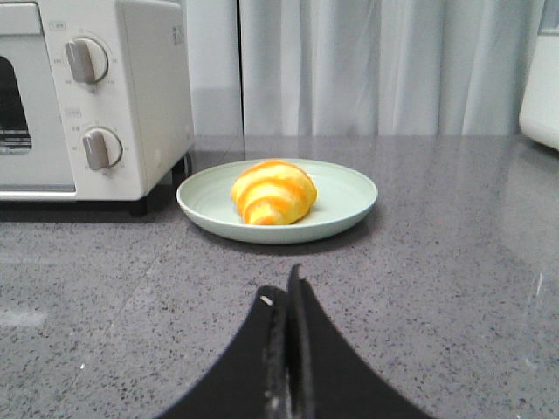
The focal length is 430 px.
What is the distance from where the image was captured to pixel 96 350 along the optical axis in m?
0.254

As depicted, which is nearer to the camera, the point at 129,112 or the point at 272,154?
the point at 129,112

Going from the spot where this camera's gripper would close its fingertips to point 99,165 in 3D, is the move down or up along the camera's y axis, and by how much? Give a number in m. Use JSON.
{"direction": "up", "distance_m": 0.061}

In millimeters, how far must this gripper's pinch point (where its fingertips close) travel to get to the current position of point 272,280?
206

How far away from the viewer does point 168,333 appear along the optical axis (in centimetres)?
26.7

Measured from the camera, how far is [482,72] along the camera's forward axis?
2.333 ft

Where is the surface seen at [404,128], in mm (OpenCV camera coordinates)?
(222, -122, 747)

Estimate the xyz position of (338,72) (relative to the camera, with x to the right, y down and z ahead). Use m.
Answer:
(0.102, -0.211, 0.716)

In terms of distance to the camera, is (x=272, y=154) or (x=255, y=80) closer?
(x=272, y=154)

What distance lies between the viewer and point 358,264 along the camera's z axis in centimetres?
34.0

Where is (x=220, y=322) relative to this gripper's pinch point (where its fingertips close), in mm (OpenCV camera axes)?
(-39, 47, 159)

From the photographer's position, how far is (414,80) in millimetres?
718

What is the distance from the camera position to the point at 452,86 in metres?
0.729

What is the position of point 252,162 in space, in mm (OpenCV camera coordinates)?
(-29, -44, 515)

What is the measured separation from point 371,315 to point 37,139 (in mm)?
321

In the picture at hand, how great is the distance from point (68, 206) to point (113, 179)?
0.276ft

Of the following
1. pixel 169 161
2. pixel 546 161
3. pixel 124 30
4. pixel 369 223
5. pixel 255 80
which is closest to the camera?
pixel 124 30

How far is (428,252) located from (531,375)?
5.36 inches

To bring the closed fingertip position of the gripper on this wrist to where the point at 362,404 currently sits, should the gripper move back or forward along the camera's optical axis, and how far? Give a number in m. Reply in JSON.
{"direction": "back", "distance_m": 0.053}

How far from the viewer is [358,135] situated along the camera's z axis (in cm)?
75.5

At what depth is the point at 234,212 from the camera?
0.431 m

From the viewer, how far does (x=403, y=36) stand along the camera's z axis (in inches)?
27.13

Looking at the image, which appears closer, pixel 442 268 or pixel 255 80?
pixel 442 268

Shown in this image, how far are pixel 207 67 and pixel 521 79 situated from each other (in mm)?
523

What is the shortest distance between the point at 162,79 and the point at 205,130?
31.5cm

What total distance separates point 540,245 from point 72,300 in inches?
14.57

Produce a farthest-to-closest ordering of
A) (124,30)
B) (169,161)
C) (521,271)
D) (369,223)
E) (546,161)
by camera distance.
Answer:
(546,161) > (169,161) > (369,223) > (124,30) > (521,271)
